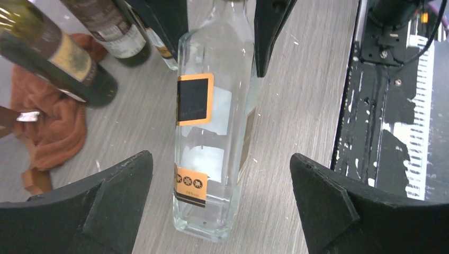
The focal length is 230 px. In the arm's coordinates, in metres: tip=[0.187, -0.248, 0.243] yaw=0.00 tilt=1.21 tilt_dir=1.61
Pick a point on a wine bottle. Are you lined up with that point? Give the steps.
Wine bottle: pixel (38, 47)
Where the gripper would land if it went straight down: (229, 169)
Error right in the picture ≈ -0.232 m
Error up in the picture ≈ 0.153 m
Picture right, in the arm's axes = (cos(yaw), sin(yaw)) = (cos(0.00), sin(0.00)) = (1.000, 0.000)
Picture up, in the arm's axes = (-sin(yaw), cos(yaw)) = (0.000, 1.000)
Move = error right * picture right + error up * picture up = -0.232 * (1.000, 0.000) + 0.153 * (0.000, 1.000) = (-0.232, 0.153) m
Target = tip + move = (0.187, -0.248) + (-0.232, 0.153) = (-0.045, -0.095) m
Distance to move = sqrt((-0.232)^2 + 0.153^2) = 0.278 m
Lined up (within 0.02 m)? 0.278 >= 0.02, so no
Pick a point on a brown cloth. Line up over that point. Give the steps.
Brown cloth: pixel (56, 133)
Where the gripper would land if it went straight down: (229, 169)
Error right in the picture ≈ -0.304 m
Error up in the picture ≈ 0.086 m
Picture right, in the arm's axes = (cos(yaw), sin(yaw)) = (cos(0.00), sin(0.00)) = (1.000, 0.000)
Picture up, in the arm's axes = (-sin(yaw), cos(yaw)) = (0.000, 1.000)
Move = error right * picture right + error up * picture up = -0.304 * (1.000, 0.000) + 0.086 * (0.000, 1.000) = (-0.304, 0.086) m
Target = tip + move = (0.187, -0.248) + (-0.304, 0.086) = (-0.117, -0.162) m
Distance to move = sqrt((-0.304)^2 + 0.086^2) = 0.316 m
Lined up before moving (within 0.02 m)? 0.316 >= 0.02, so no
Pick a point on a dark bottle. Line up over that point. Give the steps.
Dark bottle: pixel (103, 15)
Where the gripper would land if it went straight down: (229, 169)
Error right in the picture ≈ -0.182 m
Error up in the picture ≈ 0.228 m
Picture right, in the arm's axes = (cos(yaw), sin(yaw)) = (cos(0.00), sin(0.00)) = (1.000, 0.000)
Picture up, in the arm's axes = (-sin(yaw), cos(yaw)) = (0.000, 1.000)
Move = error right * picture right + error up * picture up = -0.182 * (1.000, 0.000) + 0.228 * (0.000, 1.000) = (-0.182, 0.228) m
Target = tip + move = (0.187, -0.248) + (-0.182, 0.228) = (0.005, -0.020) m
Distance to move = sqrt((-0.182)^2 + 0.228^2) = 0.292 m
Lined up before moving (within 0.02 m)? 0.292 >= 0.02, so no
